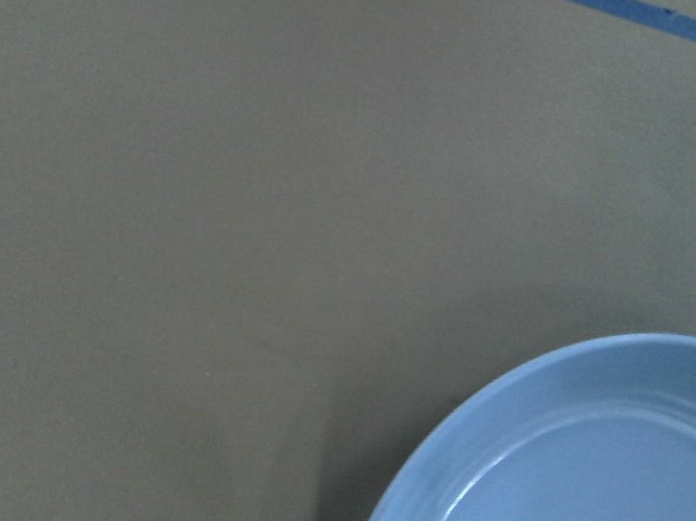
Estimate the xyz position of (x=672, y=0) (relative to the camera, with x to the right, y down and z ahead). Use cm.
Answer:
(12.8, -10.3, 21.7)

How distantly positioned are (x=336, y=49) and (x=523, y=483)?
0.156m

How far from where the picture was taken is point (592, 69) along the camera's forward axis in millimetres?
207

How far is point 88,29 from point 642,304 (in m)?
0.209

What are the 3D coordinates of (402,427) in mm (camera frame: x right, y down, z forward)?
(18, 54, 178)

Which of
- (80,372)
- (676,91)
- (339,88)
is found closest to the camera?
(80,372)

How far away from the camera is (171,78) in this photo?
0.182 m

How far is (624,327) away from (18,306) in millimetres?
198

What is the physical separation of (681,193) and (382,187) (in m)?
0.115

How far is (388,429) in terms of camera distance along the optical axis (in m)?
0.177

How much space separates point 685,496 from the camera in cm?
18.0

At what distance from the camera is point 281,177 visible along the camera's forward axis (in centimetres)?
18.3

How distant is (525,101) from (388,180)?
0.197 ft

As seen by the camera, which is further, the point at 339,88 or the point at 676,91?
the point at 676,91

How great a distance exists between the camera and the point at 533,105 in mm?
201

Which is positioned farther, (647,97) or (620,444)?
(647,97)

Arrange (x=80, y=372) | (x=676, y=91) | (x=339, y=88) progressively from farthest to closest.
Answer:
(x=676, y=91)
(x=339, y=88)
(x=80, y=372)

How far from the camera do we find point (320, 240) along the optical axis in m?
0.182

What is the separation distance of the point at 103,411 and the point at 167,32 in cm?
12.1

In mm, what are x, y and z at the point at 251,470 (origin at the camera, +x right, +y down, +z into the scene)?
(-30, 64, 169)

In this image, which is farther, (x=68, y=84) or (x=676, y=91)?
(x=676, y=91)

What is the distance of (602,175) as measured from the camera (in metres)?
0.201

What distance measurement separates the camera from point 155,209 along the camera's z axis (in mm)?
175
